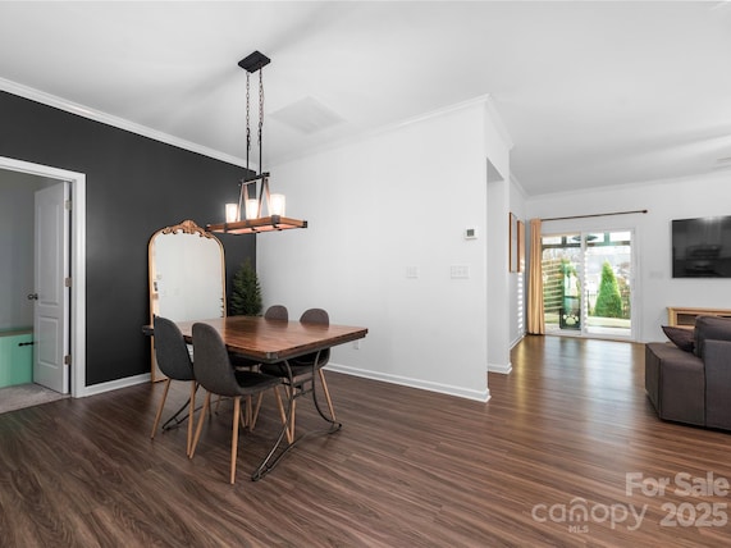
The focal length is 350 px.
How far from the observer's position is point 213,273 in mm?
4567

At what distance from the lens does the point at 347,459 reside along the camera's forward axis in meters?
2.26

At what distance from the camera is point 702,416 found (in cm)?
281

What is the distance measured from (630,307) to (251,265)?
6698 mm

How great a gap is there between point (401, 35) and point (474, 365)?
2.84 m

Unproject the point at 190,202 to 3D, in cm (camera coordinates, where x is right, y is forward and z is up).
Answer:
(-224, 431, 91)

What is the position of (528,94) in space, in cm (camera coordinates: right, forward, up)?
(150, 331, 167)

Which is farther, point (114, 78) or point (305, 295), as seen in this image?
point (305, 295)

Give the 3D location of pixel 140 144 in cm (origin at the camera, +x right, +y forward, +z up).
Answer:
(-256, 380, 147)

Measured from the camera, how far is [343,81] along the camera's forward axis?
9.89 ft

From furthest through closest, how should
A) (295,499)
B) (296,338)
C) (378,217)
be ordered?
(378,217) → (296,338) → (295,499)

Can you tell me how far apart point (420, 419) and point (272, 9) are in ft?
10.3

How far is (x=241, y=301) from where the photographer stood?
4.70m

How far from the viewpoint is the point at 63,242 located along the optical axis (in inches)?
131

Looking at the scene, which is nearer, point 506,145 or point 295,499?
point 295,499

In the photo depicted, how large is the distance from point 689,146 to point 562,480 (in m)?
4.97

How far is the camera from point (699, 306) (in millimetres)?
6005

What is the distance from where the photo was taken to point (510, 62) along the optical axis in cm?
281

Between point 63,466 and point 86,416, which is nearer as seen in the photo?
point 63,466

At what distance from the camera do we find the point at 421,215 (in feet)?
12.2

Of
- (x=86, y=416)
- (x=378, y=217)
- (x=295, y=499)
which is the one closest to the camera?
(x=295, y=499)

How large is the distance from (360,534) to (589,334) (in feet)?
22.4

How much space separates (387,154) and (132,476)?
11.8ft
